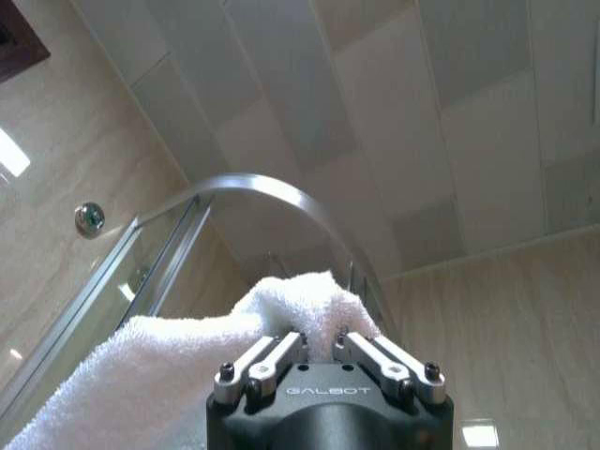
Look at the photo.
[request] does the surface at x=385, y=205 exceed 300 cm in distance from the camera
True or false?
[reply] false
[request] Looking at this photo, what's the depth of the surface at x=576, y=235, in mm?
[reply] It's about 1290 mm away.
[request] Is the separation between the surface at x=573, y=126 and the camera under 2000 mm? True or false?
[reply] true
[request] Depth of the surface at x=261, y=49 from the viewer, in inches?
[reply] Estimated at 48.8 in.
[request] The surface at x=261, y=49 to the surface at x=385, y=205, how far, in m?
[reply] ~0.756 m
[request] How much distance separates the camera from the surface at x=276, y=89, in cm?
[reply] I'd say 130.3 cm.
